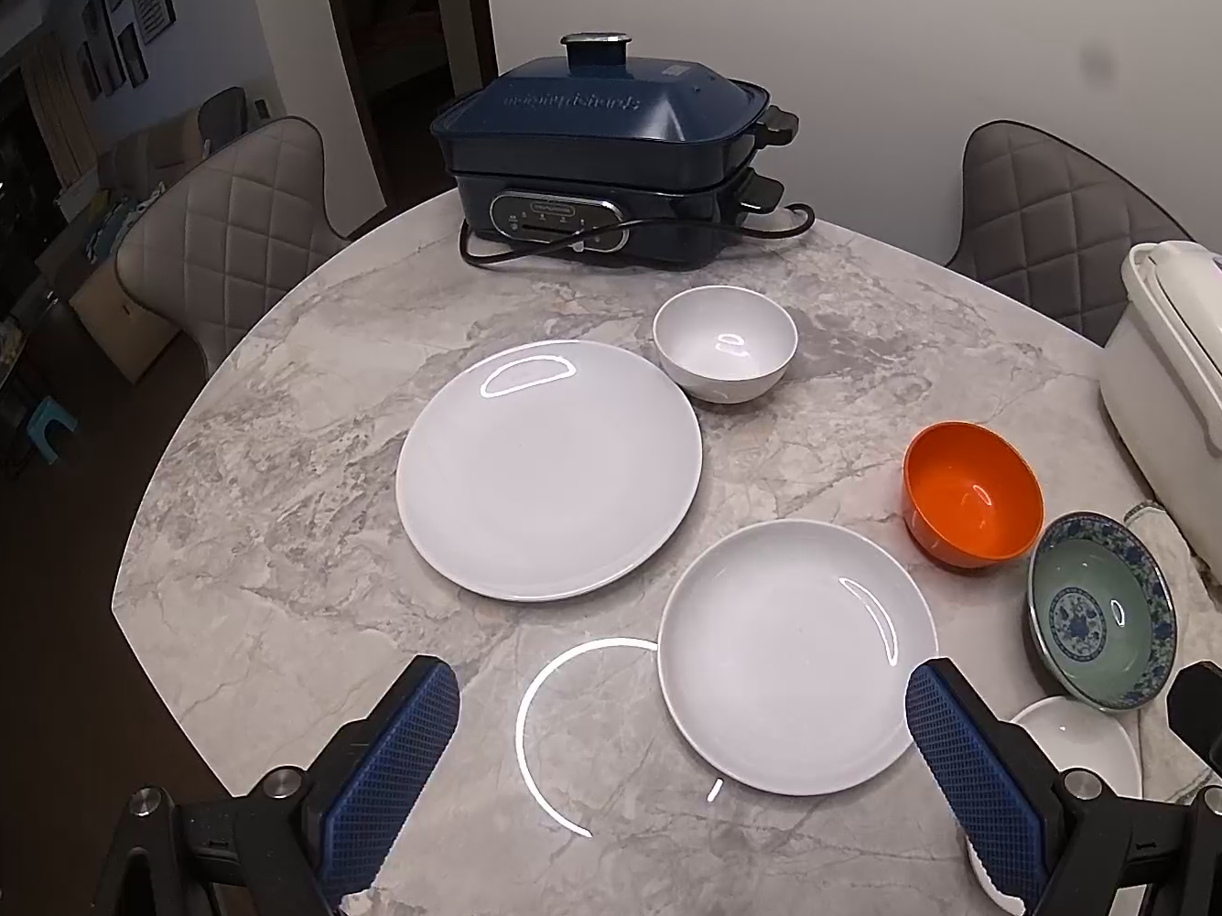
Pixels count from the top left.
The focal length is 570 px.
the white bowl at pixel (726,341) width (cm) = 11
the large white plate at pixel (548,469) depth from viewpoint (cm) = 41
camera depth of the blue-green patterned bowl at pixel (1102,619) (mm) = 338
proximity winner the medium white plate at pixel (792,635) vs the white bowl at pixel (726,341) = medium white plate
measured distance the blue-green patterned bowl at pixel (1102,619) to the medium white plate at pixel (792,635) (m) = 0.25
